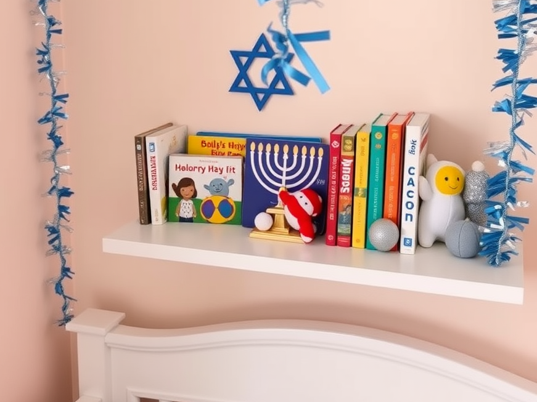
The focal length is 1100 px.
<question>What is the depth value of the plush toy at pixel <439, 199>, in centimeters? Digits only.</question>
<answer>174.9</answer>
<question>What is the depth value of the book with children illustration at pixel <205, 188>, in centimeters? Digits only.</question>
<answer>193.3</answer>
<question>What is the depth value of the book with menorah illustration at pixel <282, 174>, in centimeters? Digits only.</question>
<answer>187.3</answer>
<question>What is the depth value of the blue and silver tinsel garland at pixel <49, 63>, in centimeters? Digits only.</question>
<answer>199.5</answer>
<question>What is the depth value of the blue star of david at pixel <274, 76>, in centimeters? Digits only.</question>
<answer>197.2</answer>
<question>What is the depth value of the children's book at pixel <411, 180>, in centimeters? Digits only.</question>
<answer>173.1</answer>
